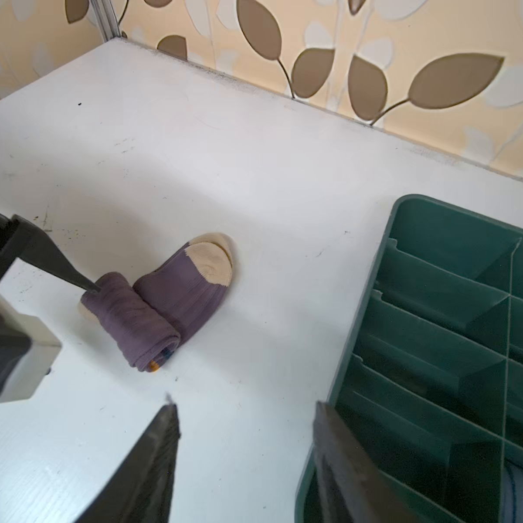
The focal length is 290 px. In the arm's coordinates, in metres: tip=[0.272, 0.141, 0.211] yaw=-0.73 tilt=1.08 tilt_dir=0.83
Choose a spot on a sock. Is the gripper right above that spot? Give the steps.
Sock: at (184, 289)
Spot straight below the gripper: (239, 455)
Offset right in the image: about -0.063 m
Offset up in the image: about 0.150 m
Image right, in the arm's axes = (cos(yaw), sin(yaw)) = (cos(-0.73), sin(-0.73)) = (0.745, -0.667)
Image up, in the arm's axes = (-sin(yaw), cos(yaw)) = (0.667, 0.745)
Move = offset right * image right + offset up * image up = -0.063 * (0.745, -0.667) + 0.150 * (0.667, 0.745) = (0.053, 0.154) m
Target = tip + move = (0.272, 0.141) + (0.053, 0.154) = (0.325, 0.295) m
Length of the move = sqrt(0.053^2 + 0.154^2) = 0.163 m
Lined up (within 0.02 m)? 0.163 >= 0.02, so no
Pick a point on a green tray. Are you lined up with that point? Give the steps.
Green tray: at (497, 365)
Spot straight below the gripper: (239, 455)
Offset right in the image: about 0.213 m
Offset up in the image: about 0.053 m
Image right, in the arm's axes = (cos(yaw), sin(yaw)) = (cos(-0.73), sin(-0.73)) = (0.745, -0.667)
Image up, in the arm's axes = (-sin(yaw), cos(yaw)) = (0.667, 0.745)
Move = offset right * image right + offset up * image up = 0.213 * (0.745, -0.667) + 0.053 * (0.667, 0.745) = (0.194, -0.103) m
Target = tip + move = (0.272, 0.141) + (0.194, -0.103) = (0.466, 0.038) m
Length of the move = sqrt(0.194^2 + (-0.103)^2) = 0.220 m
Lined up (within 0.02 m)? 0.220 >= 0.02, so no
